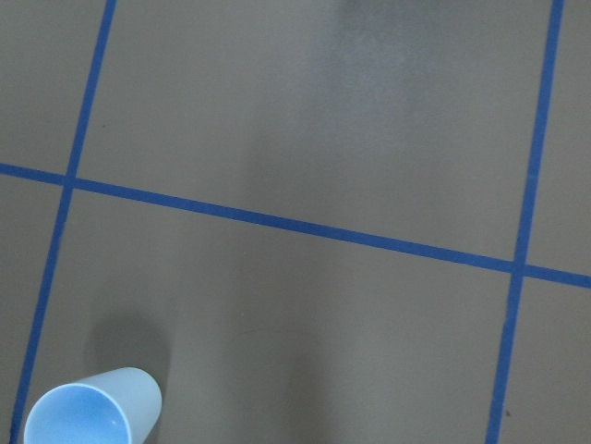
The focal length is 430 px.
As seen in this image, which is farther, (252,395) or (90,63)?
(90,63)

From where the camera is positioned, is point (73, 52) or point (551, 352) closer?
point (551, 352)

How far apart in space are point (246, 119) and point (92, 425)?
0.29 m

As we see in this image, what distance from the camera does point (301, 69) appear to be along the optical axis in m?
0.38

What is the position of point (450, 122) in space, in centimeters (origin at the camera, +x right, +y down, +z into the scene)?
(13.4, -8.5, 36.9)

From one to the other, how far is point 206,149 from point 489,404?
325 millimetres

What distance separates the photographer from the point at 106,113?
0.39 m

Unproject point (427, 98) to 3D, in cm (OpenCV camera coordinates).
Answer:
(11.5, -10.6, 37.1)

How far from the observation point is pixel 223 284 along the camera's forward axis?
0.37m

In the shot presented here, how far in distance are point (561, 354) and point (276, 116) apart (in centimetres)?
31.4

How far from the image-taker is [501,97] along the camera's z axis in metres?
0.37

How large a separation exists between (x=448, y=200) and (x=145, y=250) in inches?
10.60

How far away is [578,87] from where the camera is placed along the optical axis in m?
0.36

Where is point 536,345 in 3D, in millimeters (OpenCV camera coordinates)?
(199, 103, 352)

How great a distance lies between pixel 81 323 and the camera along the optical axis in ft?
1.25

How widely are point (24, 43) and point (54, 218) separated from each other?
0.17 metres

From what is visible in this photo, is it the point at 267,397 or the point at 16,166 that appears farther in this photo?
the point at 16,166

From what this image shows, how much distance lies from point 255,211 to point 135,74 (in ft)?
0.56

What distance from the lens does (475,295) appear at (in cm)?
35.8

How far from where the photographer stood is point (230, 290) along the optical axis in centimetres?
37.3

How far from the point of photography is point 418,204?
366 millimetres
